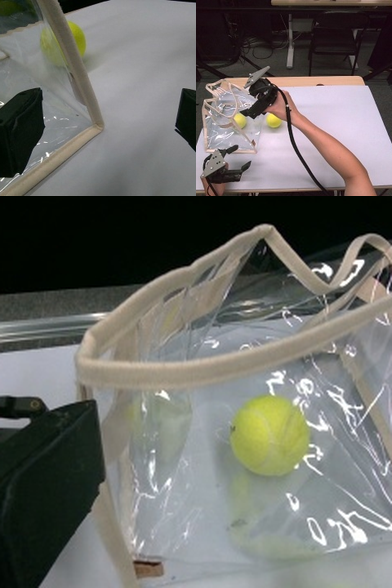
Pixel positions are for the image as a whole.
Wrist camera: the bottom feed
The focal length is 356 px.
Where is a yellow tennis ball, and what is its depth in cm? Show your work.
Pixel: (270, 435)
Edges: (241, 463), (298, 407)
Apparent size = sqrt((298 - 241)^2 + (463 - 407)^2) = 80 px
True size ≈ 6.5 cm
Distance from the camera = focal length * true size / apparent size = 356 * 6.5 / 80 = 28.9 cm
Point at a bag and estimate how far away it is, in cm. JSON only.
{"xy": [355, 466], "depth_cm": 32.9}
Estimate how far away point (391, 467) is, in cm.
32.8
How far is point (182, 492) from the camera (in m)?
0.306
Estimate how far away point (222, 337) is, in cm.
40.4
